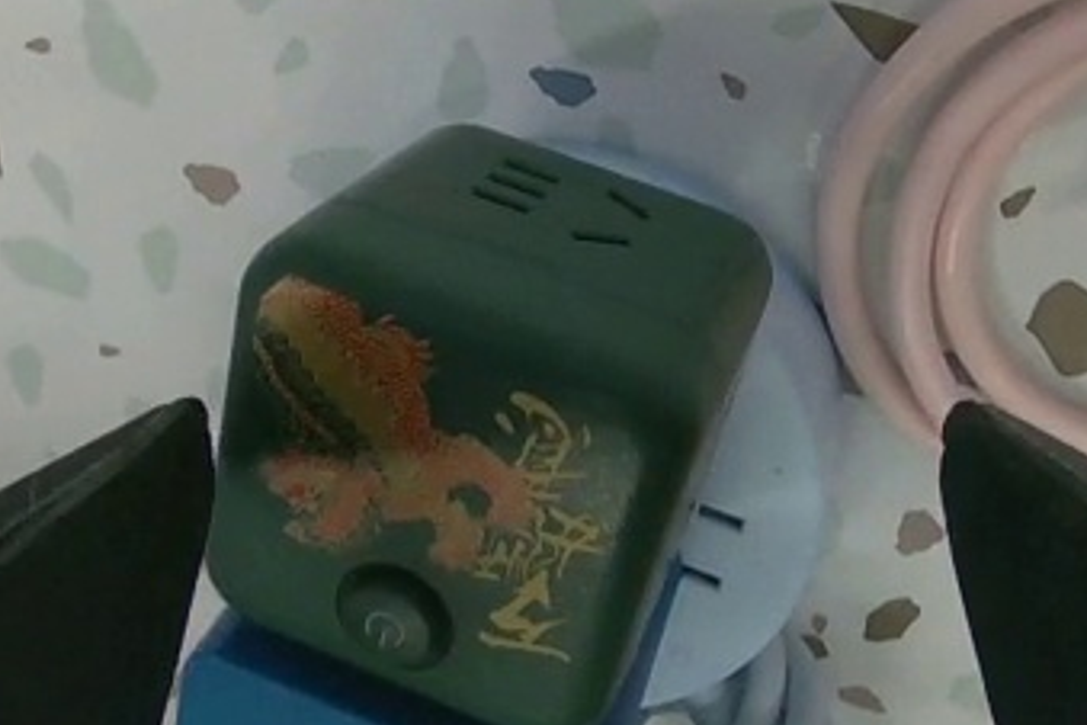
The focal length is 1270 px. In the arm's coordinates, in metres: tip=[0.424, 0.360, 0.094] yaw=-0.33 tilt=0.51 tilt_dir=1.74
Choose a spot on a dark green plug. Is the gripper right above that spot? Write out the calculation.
Dark green plug: pixel (492, 344)
Spot straight below the gripper: (574, 437)
Offset right in the picture: about -0.007 m
Offset up in the picture: about 0.015 m
Picture right, in the arm's axes = (cos(yaw), sin(yaw)) = (cos(-0.33), sin(-0.33)) = (0.946, -0.324)
Picture up, in the arm's axes = (-sin(yaw), cos(yaw)) = (0.324, 0.946)
Move = offset right * picture right + offset up * picture up = -0.007 * (0.946, -0.324) + 0.015 * (0.324, 0.946) = (-0.002, 0.016) m
Goal = tip + move = (0.424, 0.360) + (-0.002, 0.016) = (0.422, 0.376) m
Distance to move = sqrt((-0.002)^2 + 0.016^2) = 0.016 m
Lined up (within 0.02 m)? 0.016 < 0.02, so yes
